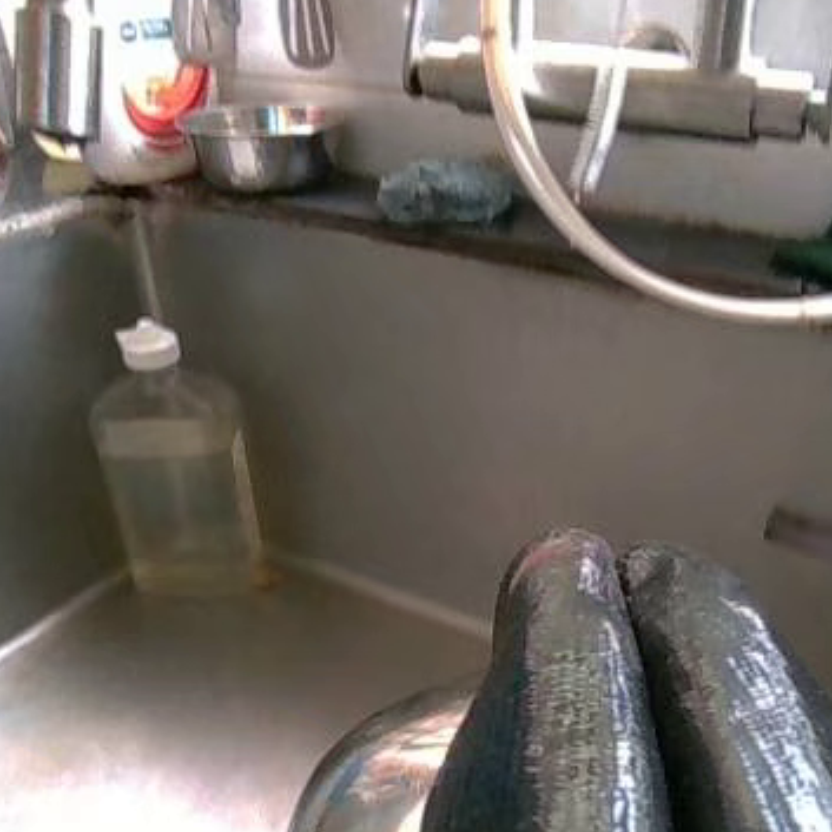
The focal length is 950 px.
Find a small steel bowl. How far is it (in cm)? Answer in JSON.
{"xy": [255, 149], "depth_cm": 48.0}
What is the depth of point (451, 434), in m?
0.49
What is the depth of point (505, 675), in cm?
6.8
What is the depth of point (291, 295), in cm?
50.5
